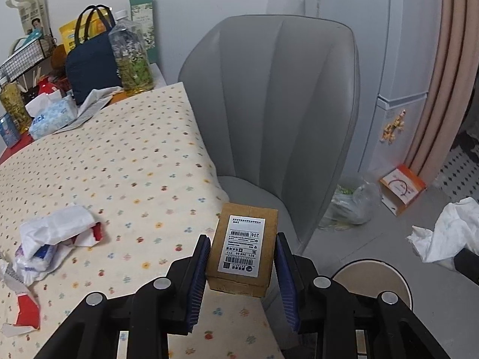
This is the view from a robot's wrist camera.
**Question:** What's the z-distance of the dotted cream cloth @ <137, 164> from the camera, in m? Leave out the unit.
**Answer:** 0.308

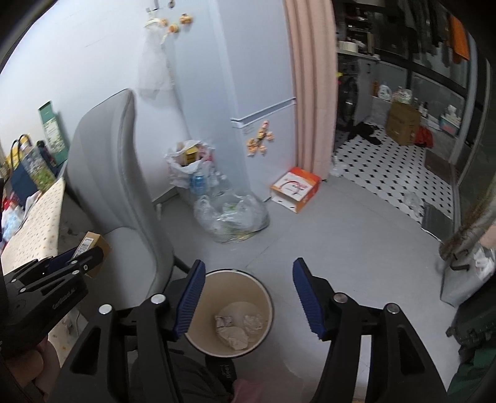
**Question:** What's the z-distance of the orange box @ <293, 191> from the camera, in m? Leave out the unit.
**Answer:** 1.105

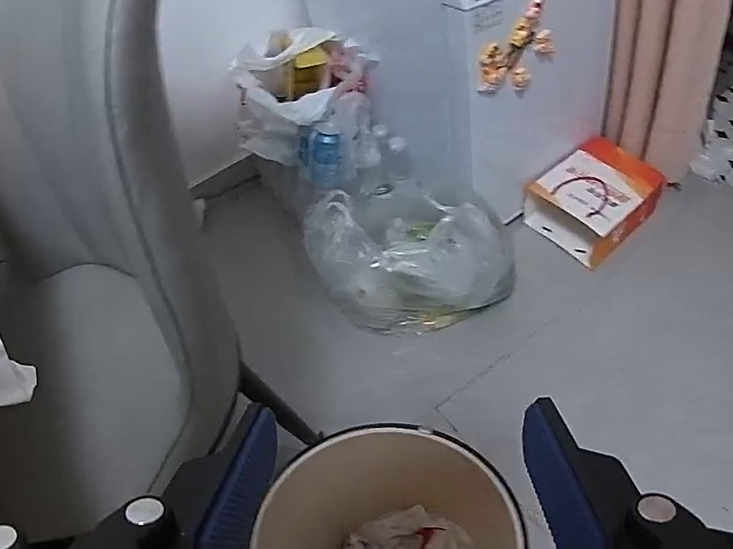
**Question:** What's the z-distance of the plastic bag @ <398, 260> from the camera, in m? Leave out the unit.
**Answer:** 0.899

